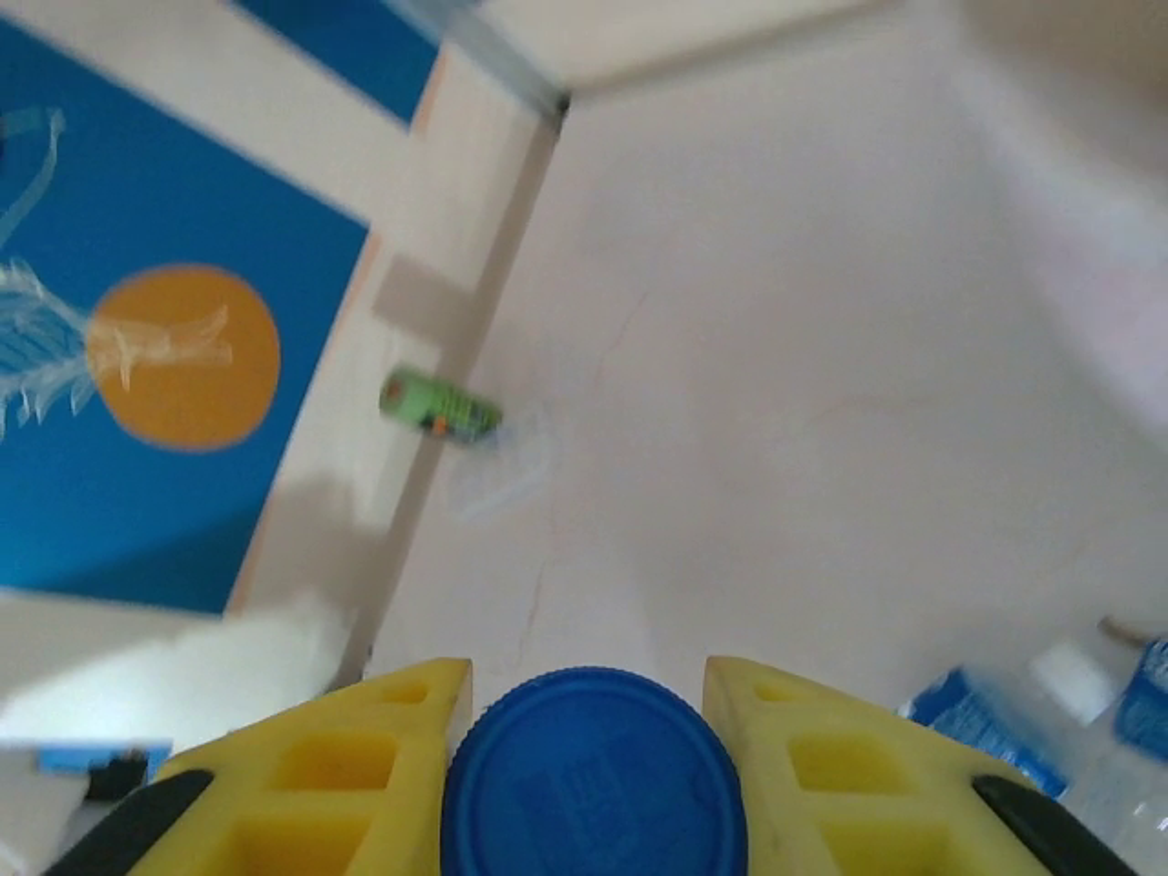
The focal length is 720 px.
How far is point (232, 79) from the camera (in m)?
0.62
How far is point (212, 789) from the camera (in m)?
0.06
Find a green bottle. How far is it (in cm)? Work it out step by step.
Position in the image: (427, 402)
Edge pixels: (383, 385), (491, 430)
Span in pixels = √((491 − 383)² + (430 − 385)²) = 117 px
True span ≈ 10.7 cm
Depth = focal length × true span ÷ span in pixels = 720 × 10.7 ÷ 117 = 65.8 cm
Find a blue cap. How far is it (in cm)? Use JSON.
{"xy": [590, 774], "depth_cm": 6.9}
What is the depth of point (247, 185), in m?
0.64
